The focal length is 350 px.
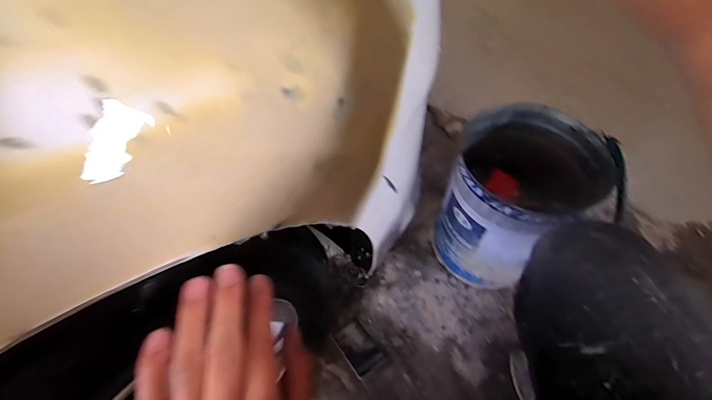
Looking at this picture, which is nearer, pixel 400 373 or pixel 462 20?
pixel 400 373

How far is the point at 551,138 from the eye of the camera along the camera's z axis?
717mm

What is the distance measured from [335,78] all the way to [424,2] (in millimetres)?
287

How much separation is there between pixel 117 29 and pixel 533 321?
0.50 metres

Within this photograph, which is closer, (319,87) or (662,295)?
(319,87)

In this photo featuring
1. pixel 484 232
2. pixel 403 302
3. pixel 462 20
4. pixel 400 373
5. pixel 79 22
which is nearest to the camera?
pixel 79 22

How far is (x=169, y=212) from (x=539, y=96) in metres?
1.15

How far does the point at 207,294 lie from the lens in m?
0.22

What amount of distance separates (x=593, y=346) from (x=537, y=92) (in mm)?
891

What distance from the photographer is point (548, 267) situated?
0.43 m

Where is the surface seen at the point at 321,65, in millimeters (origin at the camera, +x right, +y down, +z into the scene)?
(-26, -103, 268)

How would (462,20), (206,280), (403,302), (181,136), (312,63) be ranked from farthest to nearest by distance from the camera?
(462,20) → (403,302) → (312,63) → (206,280) → (181,136)

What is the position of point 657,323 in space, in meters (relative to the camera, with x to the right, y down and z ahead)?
(0.322, 0.132, 0.377)

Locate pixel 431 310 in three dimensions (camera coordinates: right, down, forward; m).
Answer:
(0.177, 0.259, 0.828)

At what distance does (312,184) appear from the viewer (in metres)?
0.30

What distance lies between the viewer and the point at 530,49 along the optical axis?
1.02 metres

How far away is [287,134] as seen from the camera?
249mm

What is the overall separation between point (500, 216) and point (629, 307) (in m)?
0.26

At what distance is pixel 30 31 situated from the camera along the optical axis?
5.80 inches

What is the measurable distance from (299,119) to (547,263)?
354mm

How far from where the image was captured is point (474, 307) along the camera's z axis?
828 mm

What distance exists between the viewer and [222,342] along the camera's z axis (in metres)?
0.21

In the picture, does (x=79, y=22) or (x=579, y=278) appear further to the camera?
(x=579, y=278)
